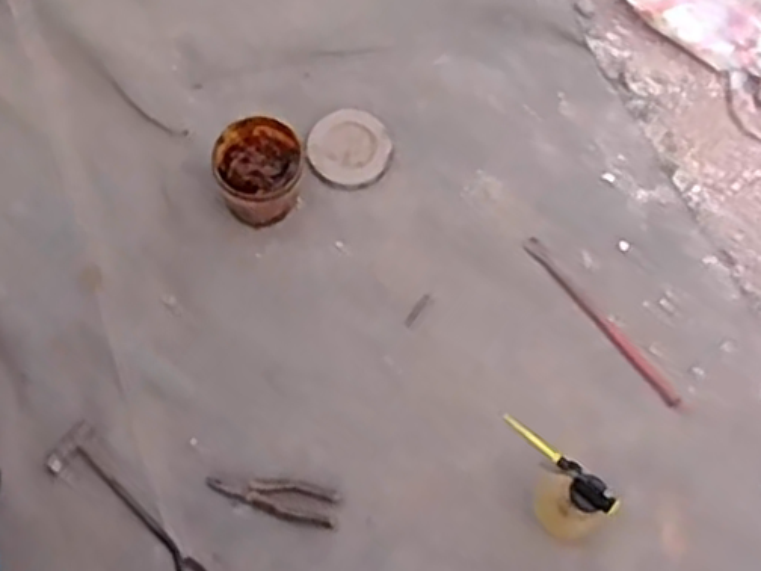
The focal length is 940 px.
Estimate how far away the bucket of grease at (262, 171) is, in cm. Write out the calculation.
Edges: (256, 115), (256, 227)
Actual span ≈ 16.0 cm
Apparent span = 227 - 115 = 112 px
Distance from the camera = focal length × actual span / apparent span = 940 × 16.0 / 112 = 134.3 cm
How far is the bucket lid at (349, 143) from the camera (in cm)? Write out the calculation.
Edges: (305, 148), (393, 148)
Actual span ≈ 13.0 cm
Apparent span = 393 - 305 = 88 px
Distance from the camera = focal length × actual span / apparent span = 940 × 13.0 / 88 = 138.9 cm
